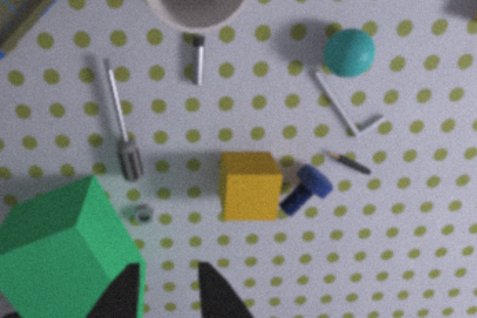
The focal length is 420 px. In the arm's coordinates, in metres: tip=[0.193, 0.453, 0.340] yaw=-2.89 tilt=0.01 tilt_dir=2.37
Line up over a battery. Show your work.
Battery: at (198, 59)
Going straight down, the gripper lands at: (167, 60)
Gap right in the image ≈ 0.028 m
Gap up in the image ≈ 0.003 m
Image right, in the arm's axes = (cos(yaw), sin(yaw)) = (cos(-2.89), sin(-2.89)) = (-0.969, -0.249)
Image up, in the arm's axes = (-sin(yaw), cos(yaw)) = (0.249, -0.969)
Move = gap right × image right + gap up × image up = 0.028 × (-0.969, -0.249) + 0.003 × (0.249, -0.969) = (-0.026, -0.010) m
Goal = tip + move = (0.193, 0.453) + (-0.026, -0.010) = (0.167, 0.443) m
Distance to move = √((-0.026)² + (-0.010)²) = 0.028 m
Lined up already (within 0.02 m)? 0.028 ≥ 0.02, so no
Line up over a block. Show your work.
Block: at (249, 186)
Going straight down, the gripper lands at: (167, 60)
Gap right in the image ≈ 0.076 m
Gap up in the image ≈ -0.105 m
Image right, in the arm's axes = (cos(yaw), sin(yaw)) = (cos(-2.89), sin(-2.89)) = (-0.969, -0.249)
Image up, in the arm's axes = (-sin(yaw), cos(yaw)) = (0.249, -0.969)
Move = gap right × image right + gap up × image up = 0.076 × (-0.969, -0.249) + (-0.105) × (0.249, -0.969) = (-0.100, 0.083) m
Goal = tip + move = (0.193, 0.453) + (-0.100, 0.083) = (0.093, 0.536) m
Distance to move = √((-0.100)² + 0.083²) = 0.130 m
Lined up already (within 0.02 m)? 0.130 ≥ 0.02, so no
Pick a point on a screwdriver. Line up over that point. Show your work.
Screwdriver: at (125, 142)
Going straight down, the gripper lands at: (167, 60)
Gap right in the image ≈ -0.040 m
Gap up in the image ≈ -0.076 m
Image right, in the arm's axes = (cos(yaw), sin(yaw)) = (cos(-2.89), sin(-2.89)) = (-0.969, -0.249)
Image up, in the arm's axes = (-sin(yaw), cos(yaw)) = (0.249, -0.969)
Move = gap right × image right + gap up × image up = -0.040 × (-0.969, -0.249) + (-0.076) × (0.249, -0.969) = (0.020, 0.084) m
Goal = tip + move = (0.193, 0.453) + (0.020, 0.084) = (0.213, 0.537) m
Distance to move = √(0.020² + 0.084²) = 0.086 m
Lined up already (within 0.02 m)? 0.086 ≥ 0.02, so no
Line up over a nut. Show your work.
Nut: at (143, 219)
Going straight down, the gripper lands at: (167, 60)
Gap right in the image ≈ -0.027 m
Gap up in the image ≈ -0.172 m
Image right, in the arm's axes = (cos(yaw), sin(yaw)) = (cos(-2.89), sin(-2.89)) = (-0.969, -0.249)
Image up, in the arm's axes = (-sin(yaw), cos(yaw)) = (0.249, -0.969)
Move = gap right × image right + gap up × image up = -0.027 × (-0.969, -0.249) + (-0.172) × (0.249, -0.969) = (-0.017, 0.173) m
Goal = tip + move = (0.193, 0.453) + (-0.017, 0.173) = (0.176, 0.626) m
Distance to move = √((-0.017)² + 0.173²) = 0.174 m
Lined up already (within 0.02 m)? 0.174 ≥ 0.02, so no
